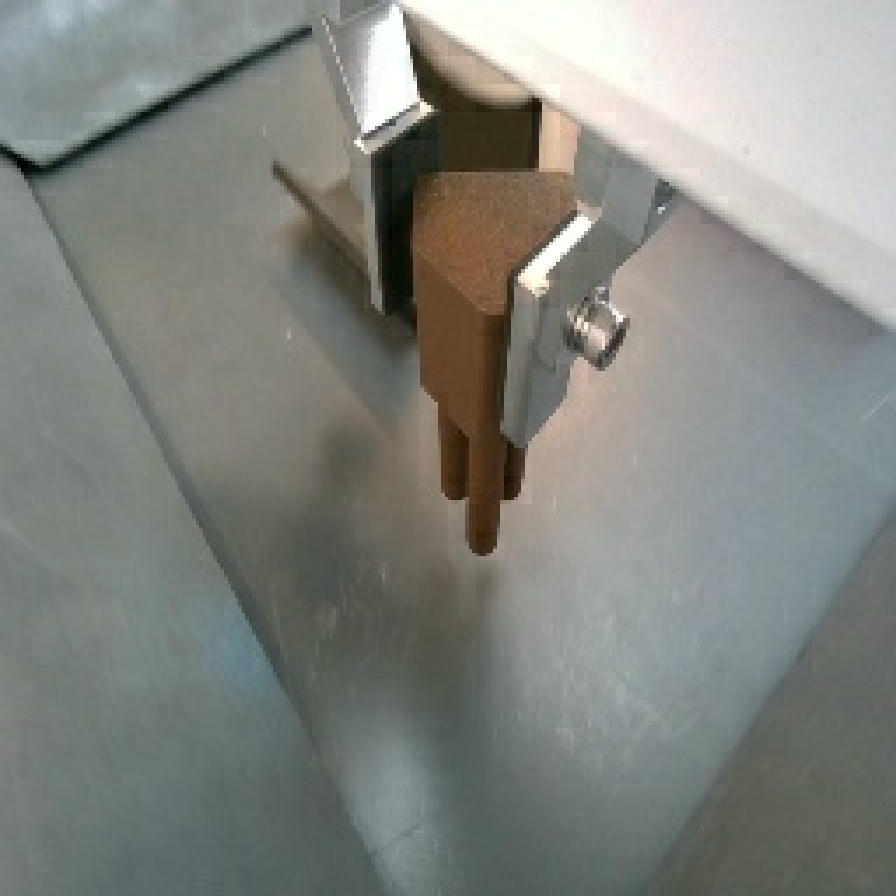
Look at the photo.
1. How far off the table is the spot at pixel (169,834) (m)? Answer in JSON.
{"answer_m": 0.051}
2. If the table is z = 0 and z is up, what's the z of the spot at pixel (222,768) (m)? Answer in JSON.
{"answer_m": 0.036}
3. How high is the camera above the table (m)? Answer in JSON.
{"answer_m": 0.222}
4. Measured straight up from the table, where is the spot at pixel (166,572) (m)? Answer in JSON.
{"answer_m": 0.029}
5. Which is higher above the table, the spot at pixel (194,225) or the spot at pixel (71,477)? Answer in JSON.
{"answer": "spot at pixel (71,477)"}
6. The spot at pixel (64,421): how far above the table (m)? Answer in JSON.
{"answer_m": 0.038}
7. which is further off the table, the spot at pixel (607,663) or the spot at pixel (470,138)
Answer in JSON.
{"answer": "spot at pixel (470,138)"}
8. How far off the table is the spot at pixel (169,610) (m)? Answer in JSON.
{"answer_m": 0.032}
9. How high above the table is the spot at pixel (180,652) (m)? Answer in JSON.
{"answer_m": 0.034}
